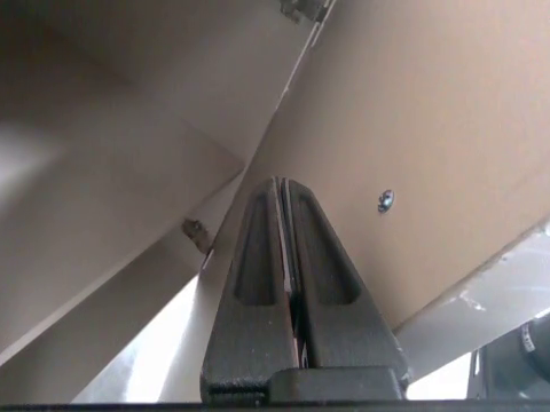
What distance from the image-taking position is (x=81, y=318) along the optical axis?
0.552 metres

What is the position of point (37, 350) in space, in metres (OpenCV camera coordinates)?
(-0.330, 0.202, 0.496)

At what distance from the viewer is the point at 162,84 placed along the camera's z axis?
54.9cm

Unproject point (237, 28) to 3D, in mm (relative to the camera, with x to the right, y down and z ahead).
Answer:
(-47, -225, 472)

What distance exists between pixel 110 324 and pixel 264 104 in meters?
0.409

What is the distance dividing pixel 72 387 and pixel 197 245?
0.957 ft

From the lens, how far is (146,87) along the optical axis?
56.1cm

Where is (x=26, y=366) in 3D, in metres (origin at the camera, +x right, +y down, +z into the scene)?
(-0.335, 0.218, 0.481)

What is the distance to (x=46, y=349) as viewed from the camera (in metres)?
0.504

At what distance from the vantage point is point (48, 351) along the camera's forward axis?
0.504 m

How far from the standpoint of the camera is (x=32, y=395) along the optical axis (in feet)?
1.530

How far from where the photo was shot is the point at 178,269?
2.251ft

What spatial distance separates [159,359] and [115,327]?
0.132 m

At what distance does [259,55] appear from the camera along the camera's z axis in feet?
1.577

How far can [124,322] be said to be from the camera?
0.582 metres
